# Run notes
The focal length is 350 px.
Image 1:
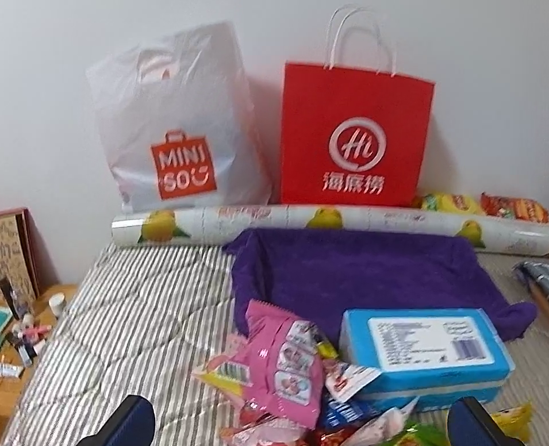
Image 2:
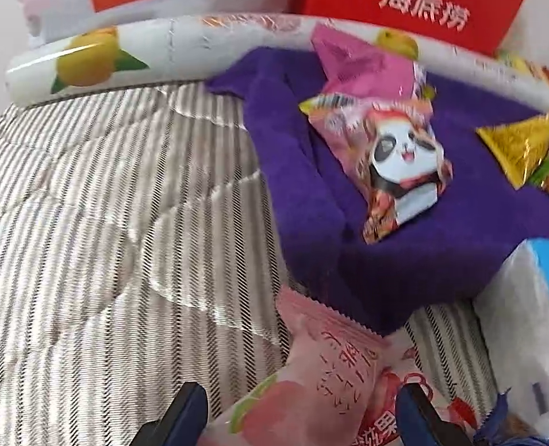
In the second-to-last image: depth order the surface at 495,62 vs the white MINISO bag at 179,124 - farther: the surface at 495,62
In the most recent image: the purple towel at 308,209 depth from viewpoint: 142mm
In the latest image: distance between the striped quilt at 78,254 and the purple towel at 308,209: 121mm
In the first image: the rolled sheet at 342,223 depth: 516mm
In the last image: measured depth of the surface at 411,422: 86mm
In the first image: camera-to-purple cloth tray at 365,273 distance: 475mm
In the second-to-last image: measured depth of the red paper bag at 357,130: 508mm
